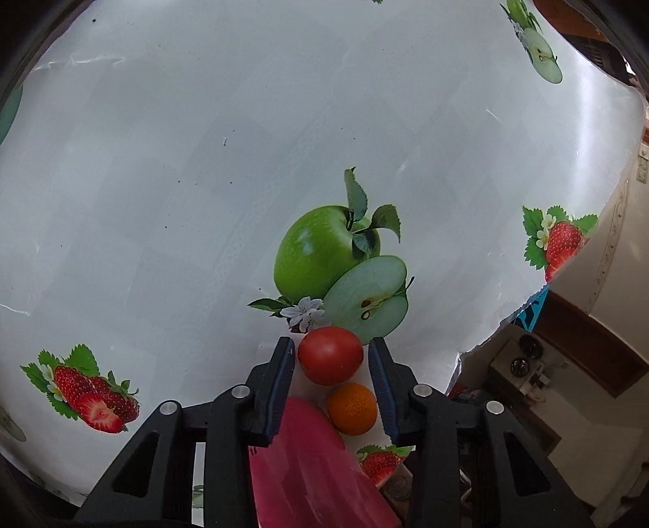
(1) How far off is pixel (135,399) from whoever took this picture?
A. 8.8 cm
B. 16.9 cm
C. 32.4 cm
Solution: A.
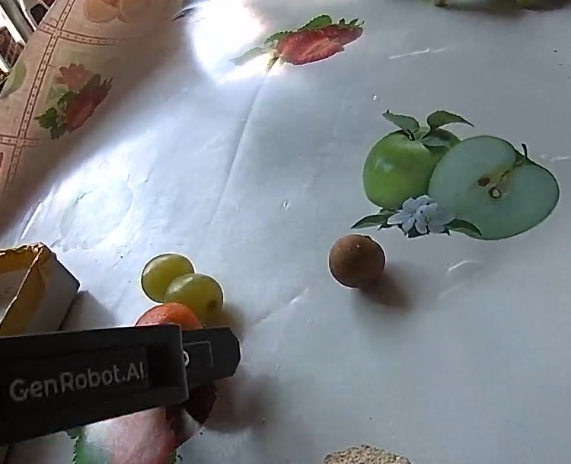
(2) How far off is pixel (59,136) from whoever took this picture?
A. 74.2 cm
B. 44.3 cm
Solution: B.
